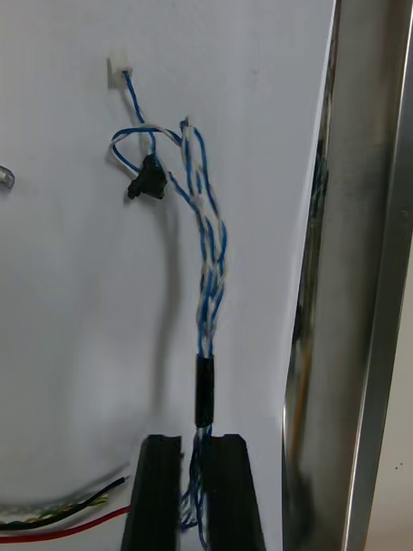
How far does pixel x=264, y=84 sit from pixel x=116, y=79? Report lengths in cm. 4.8cm
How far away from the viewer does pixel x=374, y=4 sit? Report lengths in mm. 107mm
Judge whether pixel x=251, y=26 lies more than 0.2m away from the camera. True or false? False
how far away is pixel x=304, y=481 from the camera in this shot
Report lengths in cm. 15.0cm
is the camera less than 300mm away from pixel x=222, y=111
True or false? True
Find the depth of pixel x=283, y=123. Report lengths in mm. 123mm
